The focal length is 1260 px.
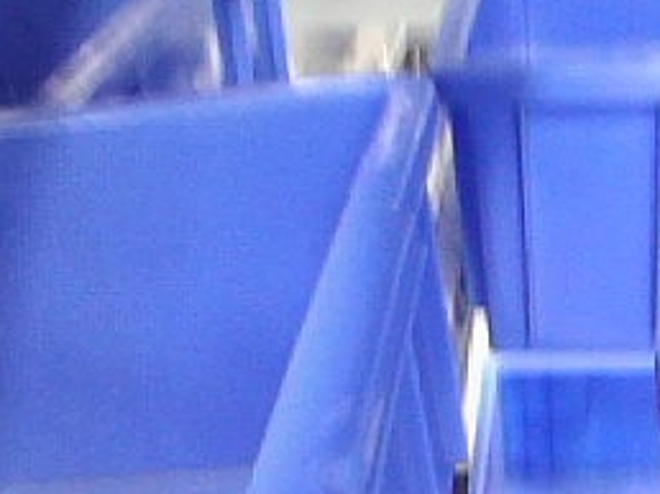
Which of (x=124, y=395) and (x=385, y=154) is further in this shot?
(x=124, y=395)

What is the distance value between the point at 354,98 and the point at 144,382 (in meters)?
0.148

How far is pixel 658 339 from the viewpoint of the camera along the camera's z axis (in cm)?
63.3

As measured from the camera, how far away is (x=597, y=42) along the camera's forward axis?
94.3cm

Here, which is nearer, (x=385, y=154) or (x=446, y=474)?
(x=385, y=154)

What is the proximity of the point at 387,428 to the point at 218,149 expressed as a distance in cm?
16.1

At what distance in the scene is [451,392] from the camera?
0.491 meters

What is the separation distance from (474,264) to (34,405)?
0.221 meters

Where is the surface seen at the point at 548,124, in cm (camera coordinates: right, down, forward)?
(10.3, -5.9, 59.7)

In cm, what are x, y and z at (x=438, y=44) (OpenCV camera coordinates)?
(5.3, -9.9, 62.0)

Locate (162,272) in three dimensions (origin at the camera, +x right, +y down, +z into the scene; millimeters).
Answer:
(-64, 10, 504)

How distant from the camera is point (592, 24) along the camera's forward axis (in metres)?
0.940

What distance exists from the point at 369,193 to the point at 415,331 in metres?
0.055

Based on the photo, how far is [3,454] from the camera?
1.816 feet

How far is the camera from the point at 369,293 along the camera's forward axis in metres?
0.362

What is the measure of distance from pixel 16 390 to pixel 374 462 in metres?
0.243

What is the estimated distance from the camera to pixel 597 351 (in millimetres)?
653

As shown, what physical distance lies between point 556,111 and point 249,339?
189mm

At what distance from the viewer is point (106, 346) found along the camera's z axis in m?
0.522

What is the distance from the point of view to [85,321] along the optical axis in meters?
0.519
